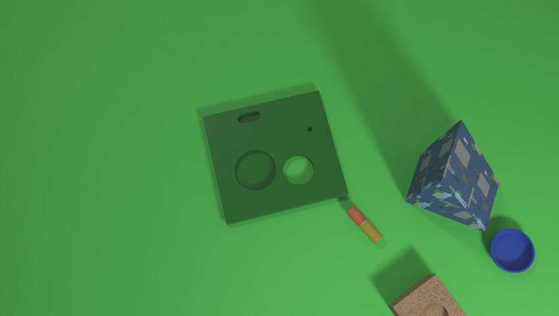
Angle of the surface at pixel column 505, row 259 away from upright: 90 deg
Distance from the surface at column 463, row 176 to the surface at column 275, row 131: 22.8 cm
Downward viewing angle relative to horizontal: 76 deg
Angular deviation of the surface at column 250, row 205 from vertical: 90 deg
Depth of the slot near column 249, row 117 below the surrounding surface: 0.6 cm
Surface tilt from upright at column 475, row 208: 37 deg
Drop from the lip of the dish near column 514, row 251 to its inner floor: 0.9 cm
